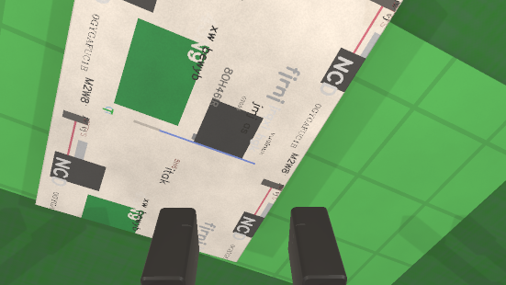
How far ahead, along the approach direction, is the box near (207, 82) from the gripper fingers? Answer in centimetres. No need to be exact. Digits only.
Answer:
10
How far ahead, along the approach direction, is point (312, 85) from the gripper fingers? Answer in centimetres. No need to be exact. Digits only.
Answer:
10
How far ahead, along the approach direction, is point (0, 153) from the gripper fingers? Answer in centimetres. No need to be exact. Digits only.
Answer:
13
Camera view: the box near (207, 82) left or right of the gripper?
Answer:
left
